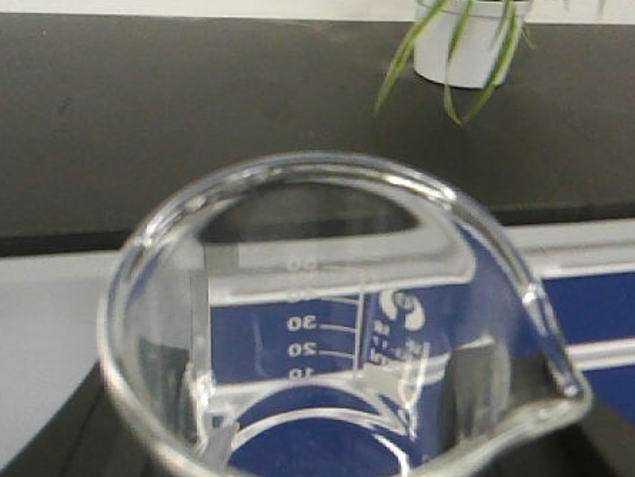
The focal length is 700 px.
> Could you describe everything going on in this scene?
A clear beaker with a pouring spout is seen close up from above, with dark gripper fingers on either side of it. Its white scale markings appear mirrored through the wall, and blue and white surfaces show through it. Behind it is a wide dark surface with a white pot holding a plant with long, thin green leaves.
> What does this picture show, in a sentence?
It shows a transparent measuring beaker between dark gripper fingers, in front of a dark surface with a potted plant on it.
> Can you tell how far the wide matte black benchtop at 52,120 is from the camera? No need to be exact.
83 cm.
> I'd like the distance from the camera to the spot at pixel 16,16. No need to be exact.
120 cm.
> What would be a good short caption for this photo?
Clear beaker held near a potted plant
